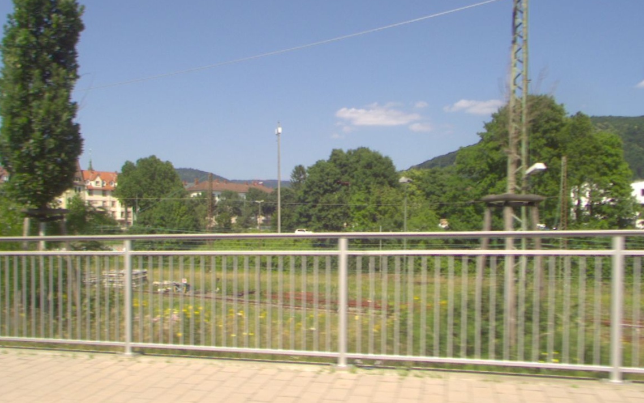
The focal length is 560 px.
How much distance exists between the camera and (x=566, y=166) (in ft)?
225

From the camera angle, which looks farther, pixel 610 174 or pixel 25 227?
pixel 610 174

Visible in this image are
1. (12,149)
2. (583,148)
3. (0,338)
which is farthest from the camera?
(583,148)

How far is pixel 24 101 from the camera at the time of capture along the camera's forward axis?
8316mm

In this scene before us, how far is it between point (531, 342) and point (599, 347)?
0.67m

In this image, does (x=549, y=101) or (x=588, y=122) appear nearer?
(x=549, y=101)

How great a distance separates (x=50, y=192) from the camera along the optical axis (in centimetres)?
853

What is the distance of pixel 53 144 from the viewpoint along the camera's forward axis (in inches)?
328

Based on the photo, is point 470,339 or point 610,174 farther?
point 610,174

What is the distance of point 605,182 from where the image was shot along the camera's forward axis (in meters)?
75.6

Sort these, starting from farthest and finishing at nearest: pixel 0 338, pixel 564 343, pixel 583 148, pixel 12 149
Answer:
pixel 583 148 > pixel 12 149 > pixel 0 338 > pixel 564 343

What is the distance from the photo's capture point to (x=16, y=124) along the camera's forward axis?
8.14 m

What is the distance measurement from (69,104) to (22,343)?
3.64 meters

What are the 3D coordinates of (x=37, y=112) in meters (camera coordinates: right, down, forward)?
(-4.31, -1.28, 8.27)

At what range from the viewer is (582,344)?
19.8ft

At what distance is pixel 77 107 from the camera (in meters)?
8.73

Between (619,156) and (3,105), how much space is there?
273 feet

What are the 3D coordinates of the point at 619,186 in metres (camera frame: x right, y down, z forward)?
(40.03, -1.74, 77.49)

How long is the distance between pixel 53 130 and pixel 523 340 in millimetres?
7115

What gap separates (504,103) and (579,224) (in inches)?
3046

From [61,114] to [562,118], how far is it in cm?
8363

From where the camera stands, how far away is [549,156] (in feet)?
263

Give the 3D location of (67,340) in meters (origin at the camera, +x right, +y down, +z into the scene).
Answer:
(-3.45, 1.81, 7.25)
